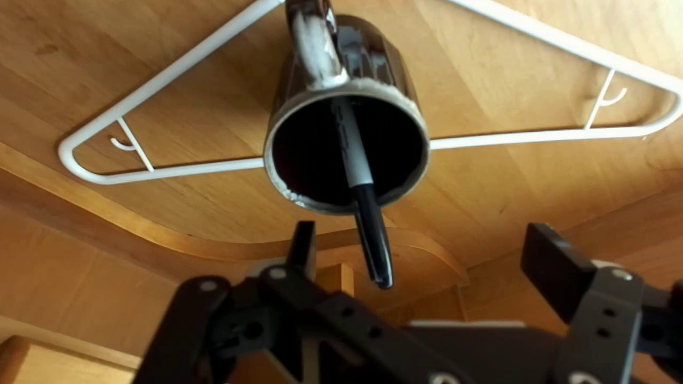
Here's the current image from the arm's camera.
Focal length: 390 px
Prompt: Tell me the distance between the marker located at <357, 165> and the point at <32, 279>.
Response: approximately 26.4 centimeters

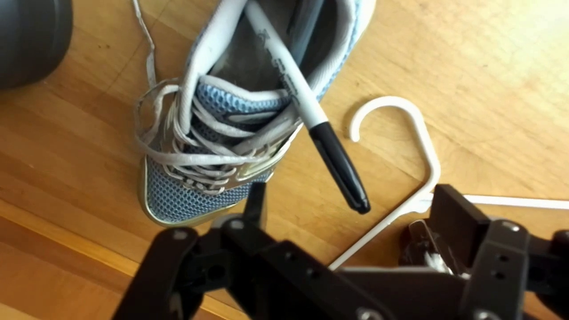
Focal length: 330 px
Prompt: Tell me the distance between the white marker located at <289, 75> and the slim blue-grey strip located at <306, 31>.
Response: approximately 2.4 centimeters

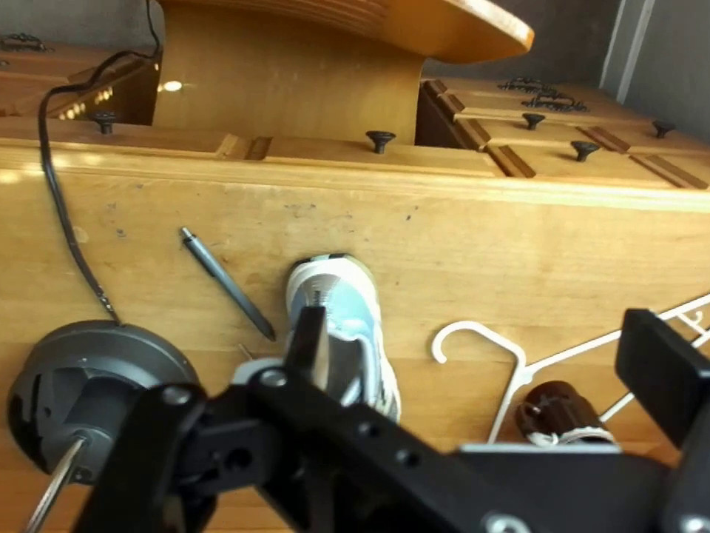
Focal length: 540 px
Prompt: Tell me the distance between the dark mug located at <557, 411> and the point at <197, 453>.
Response: approximately 50.1 centimeters

